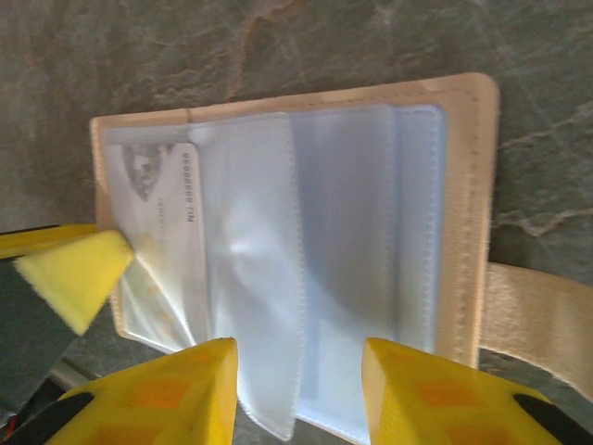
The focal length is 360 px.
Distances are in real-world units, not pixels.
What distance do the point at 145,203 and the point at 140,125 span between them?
1.20 inches

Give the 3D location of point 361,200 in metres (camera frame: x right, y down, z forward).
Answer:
(0.016, -0.005, 0.093)

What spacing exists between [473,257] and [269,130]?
0.064 metres

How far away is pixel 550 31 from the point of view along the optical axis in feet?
0.237

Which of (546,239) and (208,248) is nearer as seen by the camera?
(546,239)

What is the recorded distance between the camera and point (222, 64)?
0.404 ft

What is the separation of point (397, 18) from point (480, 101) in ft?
0.098

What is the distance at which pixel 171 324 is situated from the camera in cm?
14.8

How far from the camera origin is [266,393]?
4.87 inches

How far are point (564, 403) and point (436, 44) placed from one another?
87 mm

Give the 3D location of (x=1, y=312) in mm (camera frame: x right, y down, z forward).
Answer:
(-99, 31, 119)

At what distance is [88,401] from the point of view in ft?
0.203

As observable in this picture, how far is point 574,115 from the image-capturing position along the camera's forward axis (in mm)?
72

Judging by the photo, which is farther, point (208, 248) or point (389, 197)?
point (208, 248)

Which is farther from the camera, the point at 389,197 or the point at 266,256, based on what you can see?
the point at 266,256

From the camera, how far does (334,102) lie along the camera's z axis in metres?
0.099

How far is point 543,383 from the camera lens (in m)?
0.082
